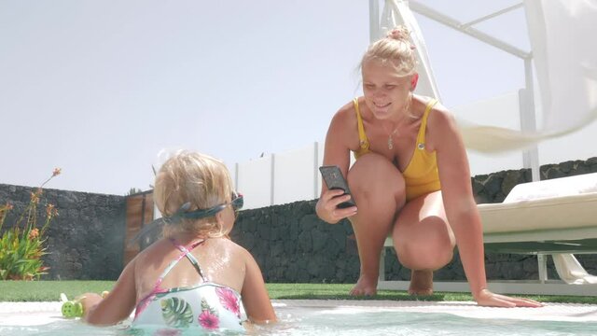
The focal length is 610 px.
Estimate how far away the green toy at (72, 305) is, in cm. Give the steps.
Edges: (64, 293), (64, 317)
Physical size ≈ 8.7 cm
Apparent size = 317 - 293 = 24 px
Depth = focal length · physical size / apparent size = 610 · 8.7 / 24 = 221.1 cm
